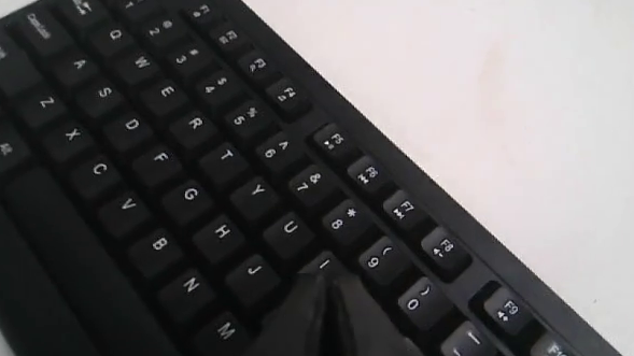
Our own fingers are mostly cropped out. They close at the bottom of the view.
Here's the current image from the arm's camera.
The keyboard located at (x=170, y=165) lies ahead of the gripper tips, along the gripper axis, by 8.6 centimeters.
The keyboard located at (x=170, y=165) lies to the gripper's left.
